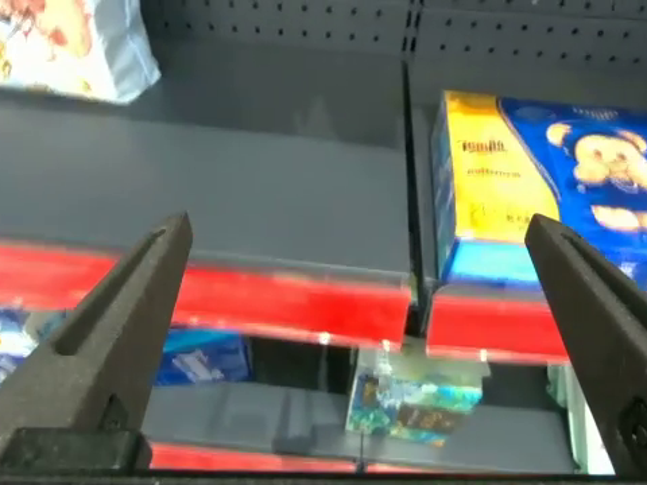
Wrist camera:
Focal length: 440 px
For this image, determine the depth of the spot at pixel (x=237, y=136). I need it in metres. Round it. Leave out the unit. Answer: 0.37
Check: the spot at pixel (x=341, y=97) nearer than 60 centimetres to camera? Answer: yes
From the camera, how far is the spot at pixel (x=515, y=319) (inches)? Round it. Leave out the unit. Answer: 11
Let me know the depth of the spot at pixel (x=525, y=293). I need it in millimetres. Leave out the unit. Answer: 271
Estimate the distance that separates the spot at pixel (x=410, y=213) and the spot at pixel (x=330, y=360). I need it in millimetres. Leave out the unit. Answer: 418
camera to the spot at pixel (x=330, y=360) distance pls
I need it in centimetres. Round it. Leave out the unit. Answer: 69
